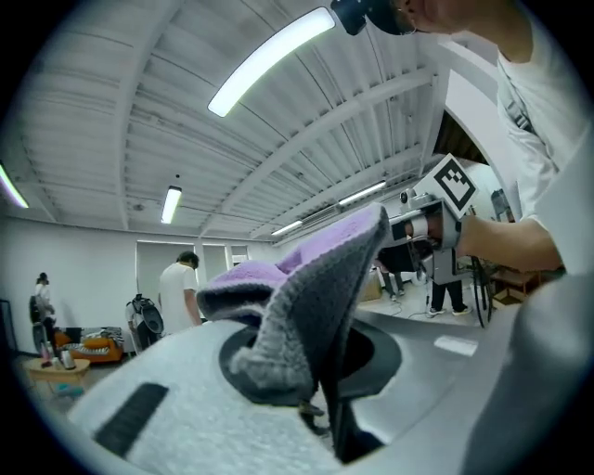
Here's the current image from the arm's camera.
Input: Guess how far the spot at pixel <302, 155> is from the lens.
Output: 2.10 meters.
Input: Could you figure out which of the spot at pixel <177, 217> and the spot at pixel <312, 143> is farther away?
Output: The spot at pixel <177, 217>.
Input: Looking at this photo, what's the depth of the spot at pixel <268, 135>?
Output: 1.61 meters.
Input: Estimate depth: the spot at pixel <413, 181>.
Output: 3.20 meters.
